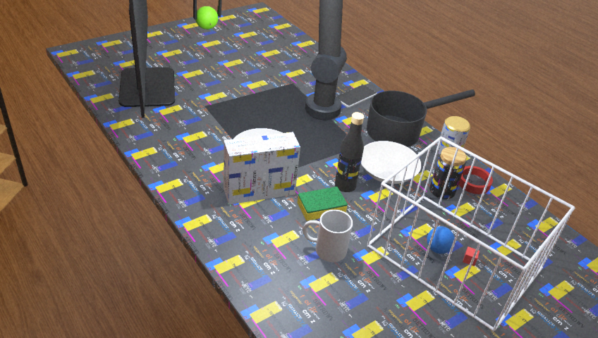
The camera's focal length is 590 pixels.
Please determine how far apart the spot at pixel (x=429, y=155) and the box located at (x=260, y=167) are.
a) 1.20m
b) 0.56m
b
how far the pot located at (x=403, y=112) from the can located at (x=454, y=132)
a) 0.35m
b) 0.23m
b
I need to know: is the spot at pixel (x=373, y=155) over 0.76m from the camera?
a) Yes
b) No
a
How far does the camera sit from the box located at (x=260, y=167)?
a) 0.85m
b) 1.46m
b
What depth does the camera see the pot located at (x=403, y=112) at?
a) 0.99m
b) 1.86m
b
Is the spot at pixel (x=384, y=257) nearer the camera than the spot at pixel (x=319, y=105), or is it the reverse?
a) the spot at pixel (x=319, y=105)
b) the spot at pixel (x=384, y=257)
b
